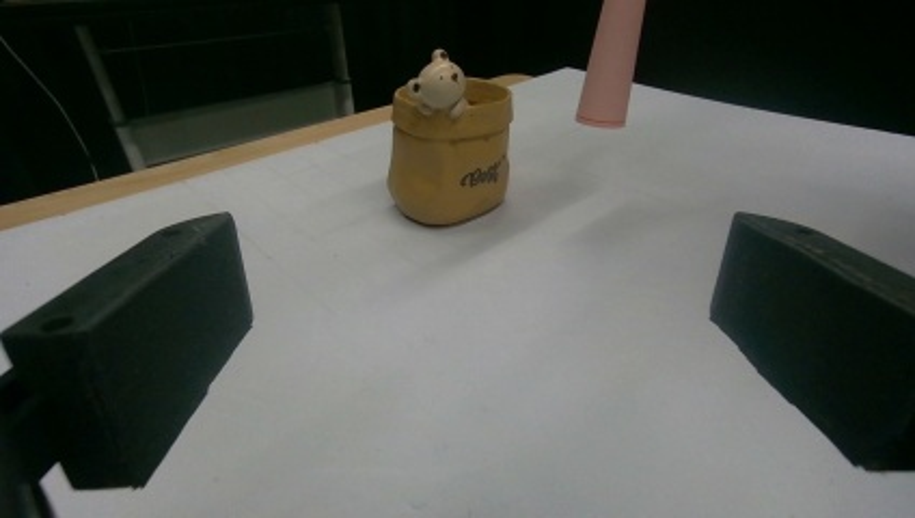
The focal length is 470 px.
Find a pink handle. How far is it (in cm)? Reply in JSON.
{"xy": [601, 104], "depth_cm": 27.4}
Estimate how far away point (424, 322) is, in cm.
23.5
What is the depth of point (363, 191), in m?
0.36
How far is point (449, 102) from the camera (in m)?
0.26
